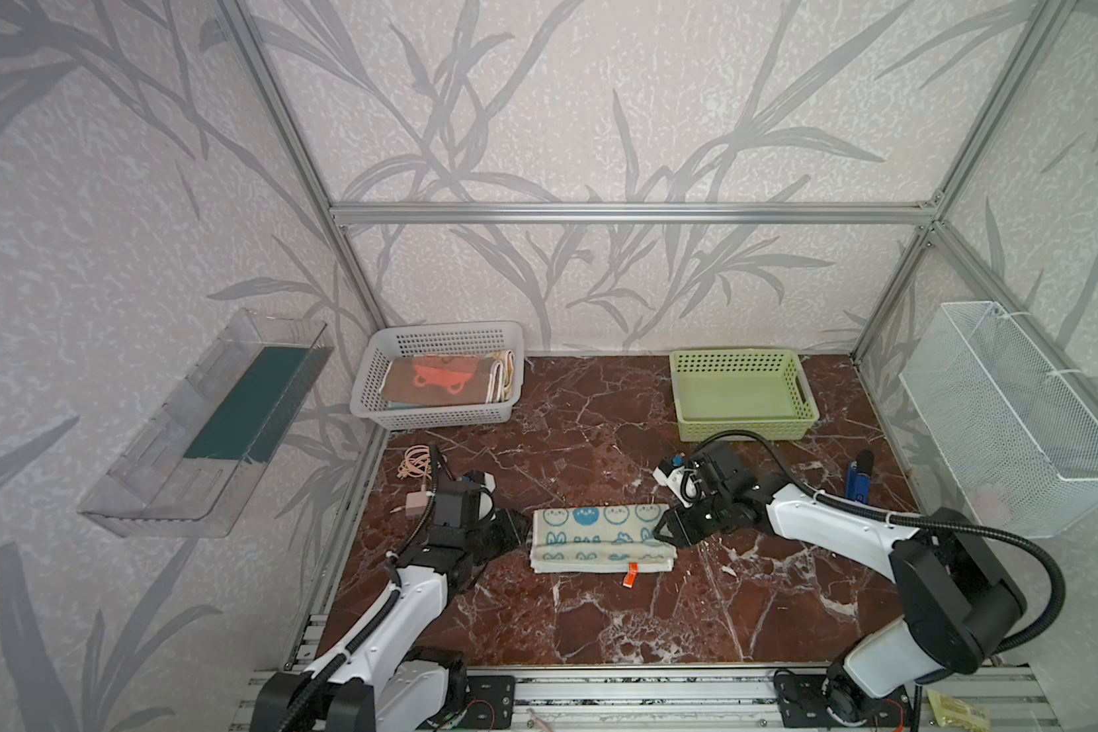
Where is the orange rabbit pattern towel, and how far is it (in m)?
(502, 381), 1.103 m
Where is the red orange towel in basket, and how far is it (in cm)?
(428, 380), 110.8 cm
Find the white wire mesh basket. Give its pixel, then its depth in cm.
(1046, 471), 61.7 cm
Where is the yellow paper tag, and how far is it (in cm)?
(945, 711), 74.1 cm
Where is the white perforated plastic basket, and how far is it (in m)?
(385, 341), 1.162 m
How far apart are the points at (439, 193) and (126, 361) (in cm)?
57.9
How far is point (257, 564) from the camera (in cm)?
80.3
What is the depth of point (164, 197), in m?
0.63
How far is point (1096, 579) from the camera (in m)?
0.69
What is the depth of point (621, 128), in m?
0.87
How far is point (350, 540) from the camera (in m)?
0.95
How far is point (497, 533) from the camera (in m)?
0.78
